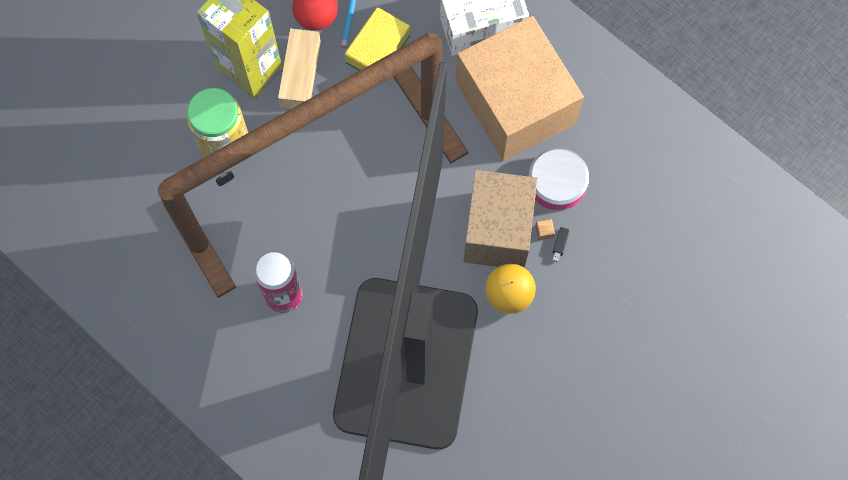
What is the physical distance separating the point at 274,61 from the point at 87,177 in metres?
0.316

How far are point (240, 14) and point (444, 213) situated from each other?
0.397 meters

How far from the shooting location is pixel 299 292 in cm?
178.5

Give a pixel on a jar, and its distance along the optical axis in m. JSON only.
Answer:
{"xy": [214, 119], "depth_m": 1.772}

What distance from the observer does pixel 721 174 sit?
1881 mm

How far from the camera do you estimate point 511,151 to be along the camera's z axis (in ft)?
6.110

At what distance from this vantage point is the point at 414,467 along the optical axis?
175.6cm

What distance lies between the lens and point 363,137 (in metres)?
1.897

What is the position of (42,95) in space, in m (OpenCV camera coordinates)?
(-0.558, -0.211, 1.916)

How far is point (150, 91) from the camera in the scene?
1918mm

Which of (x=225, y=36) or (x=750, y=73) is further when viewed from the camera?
(x=750, y=73)

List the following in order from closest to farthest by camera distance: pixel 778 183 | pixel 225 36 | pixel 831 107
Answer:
pixel 225 36
pixel 778 183
pixel 831 107

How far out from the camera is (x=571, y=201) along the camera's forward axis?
183.5cm

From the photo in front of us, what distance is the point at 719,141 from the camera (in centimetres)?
189.7

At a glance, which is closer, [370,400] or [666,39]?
[370,400]

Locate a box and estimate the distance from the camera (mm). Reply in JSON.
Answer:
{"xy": [241, 43], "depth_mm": 1742}

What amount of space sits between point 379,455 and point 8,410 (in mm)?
1399

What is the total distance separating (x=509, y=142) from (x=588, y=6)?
116.5 cm

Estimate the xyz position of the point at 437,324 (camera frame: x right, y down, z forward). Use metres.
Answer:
(0.019, 0.116, 1.805)
